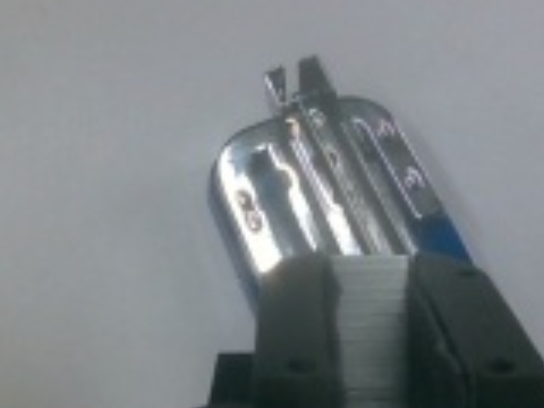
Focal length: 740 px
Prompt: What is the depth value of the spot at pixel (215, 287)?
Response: From the lens, the spot at pixel (215, 287) is about 20.3 cm away.

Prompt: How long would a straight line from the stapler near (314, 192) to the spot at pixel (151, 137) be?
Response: The actual distance between the stapler near (314, 192) and the spot at pixel (151, 137) is close to 6.6 cm.

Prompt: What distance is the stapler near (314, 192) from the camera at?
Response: The stapler near (314, 192) appears at a camera distance of 19.1 cm.

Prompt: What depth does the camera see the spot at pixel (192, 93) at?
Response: From where the picture was taken, the spot at pixel (192, 93) is about 24.0 cm away.

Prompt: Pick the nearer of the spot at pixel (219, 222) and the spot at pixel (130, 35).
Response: Of the spot at pixel (219, 222) and the spot at pixel (130, 35), the camera is closer to the spot at pixel (219, 222).

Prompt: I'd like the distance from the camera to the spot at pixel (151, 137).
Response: Relative to the camera, the spot at pixel (151, 137) sits at a depth of 23.2 cm.

